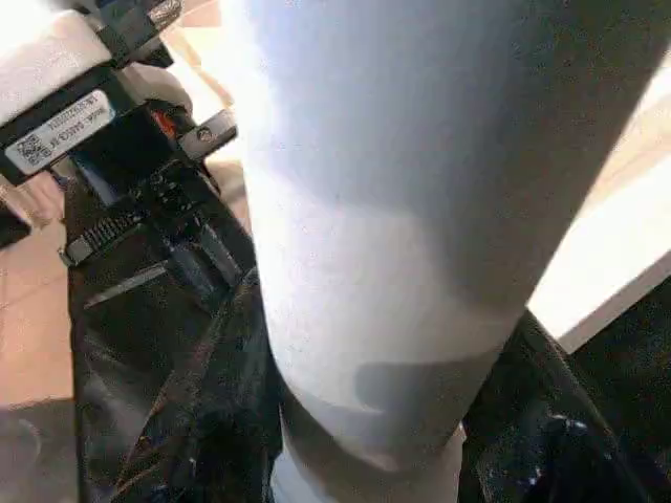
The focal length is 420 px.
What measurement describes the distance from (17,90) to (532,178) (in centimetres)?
14.7

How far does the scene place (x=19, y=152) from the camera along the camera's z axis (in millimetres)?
131

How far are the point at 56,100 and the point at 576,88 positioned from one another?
0.479 feet

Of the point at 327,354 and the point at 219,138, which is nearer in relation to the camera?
the point at 327,354

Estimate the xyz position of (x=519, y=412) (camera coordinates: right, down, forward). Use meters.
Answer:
(0.031, 0.026, 0.068)

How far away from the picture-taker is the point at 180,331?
0.657ft

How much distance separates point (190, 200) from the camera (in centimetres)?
19.8

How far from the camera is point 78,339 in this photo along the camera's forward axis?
0.212 metres

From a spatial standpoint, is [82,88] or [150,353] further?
[150,353]

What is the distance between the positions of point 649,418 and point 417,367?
134 millimetres

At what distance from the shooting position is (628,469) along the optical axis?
0.180 feet

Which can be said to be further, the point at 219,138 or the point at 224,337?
the point at 219,138

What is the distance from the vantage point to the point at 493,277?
0.050 m

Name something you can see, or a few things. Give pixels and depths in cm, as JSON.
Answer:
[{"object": "leg", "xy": [366, 210], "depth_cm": 4.5}]

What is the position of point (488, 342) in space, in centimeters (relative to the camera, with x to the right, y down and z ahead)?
(2.3, 1.3, 6.1)

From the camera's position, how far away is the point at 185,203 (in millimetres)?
197

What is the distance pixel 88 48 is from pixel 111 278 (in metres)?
0.138

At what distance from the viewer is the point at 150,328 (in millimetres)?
205
